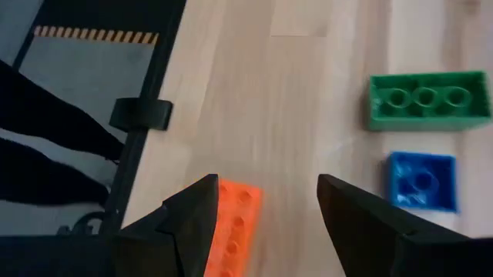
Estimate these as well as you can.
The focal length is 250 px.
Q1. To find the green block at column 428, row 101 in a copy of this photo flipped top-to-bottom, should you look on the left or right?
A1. Right

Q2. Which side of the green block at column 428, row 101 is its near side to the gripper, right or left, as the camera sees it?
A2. Left

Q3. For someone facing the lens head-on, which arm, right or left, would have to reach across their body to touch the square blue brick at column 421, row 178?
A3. Right

